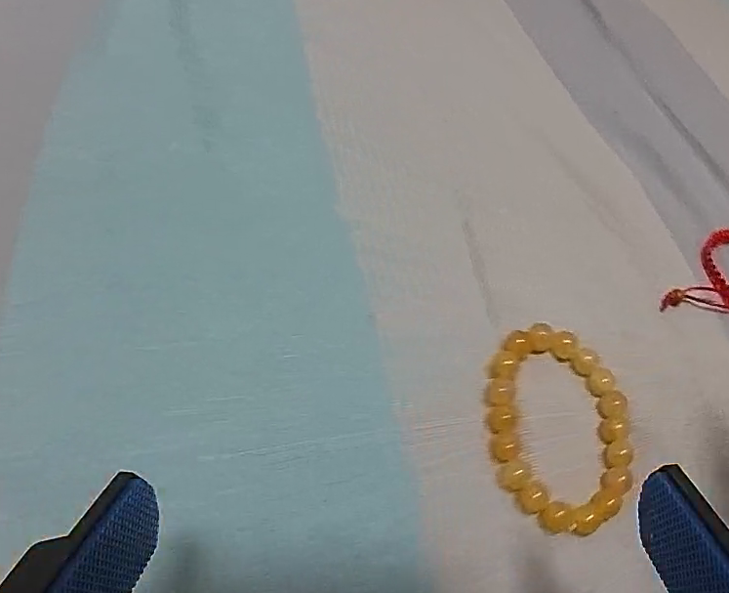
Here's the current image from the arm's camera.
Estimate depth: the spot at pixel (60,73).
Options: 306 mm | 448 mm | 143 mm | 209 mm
306 mm
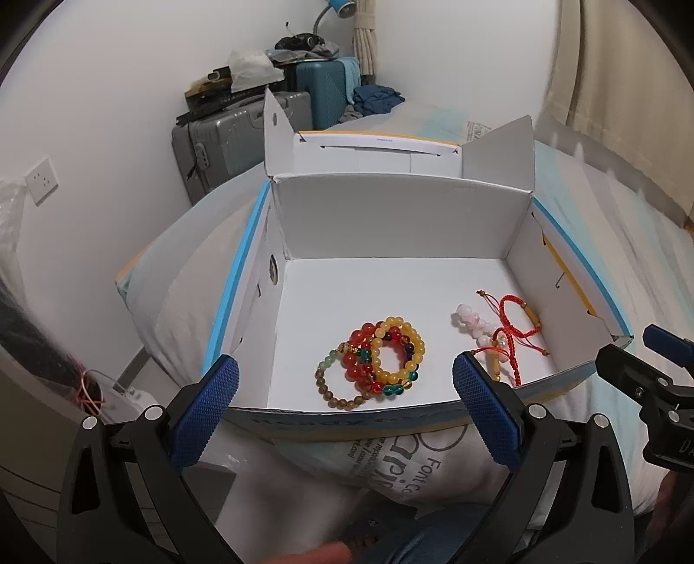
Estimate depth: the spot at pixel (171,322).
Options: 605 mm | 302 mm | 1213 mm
302 mm
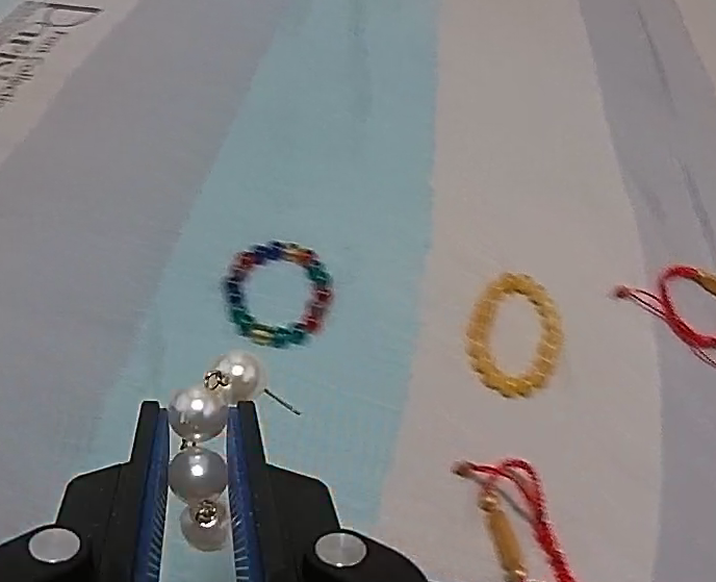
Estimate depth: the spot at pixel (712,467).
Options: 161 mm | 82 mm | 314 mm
314 mm
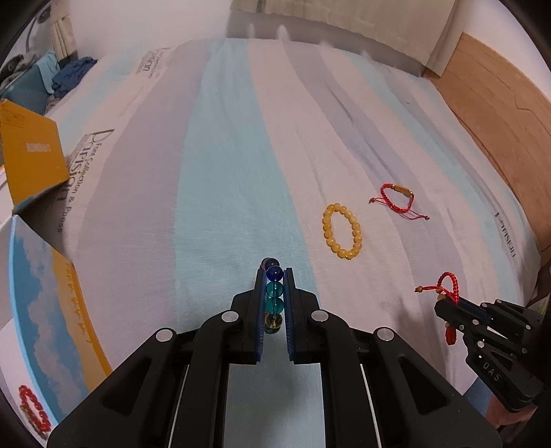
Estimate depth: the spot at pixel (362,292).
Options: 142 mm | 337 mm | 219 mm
219 mm
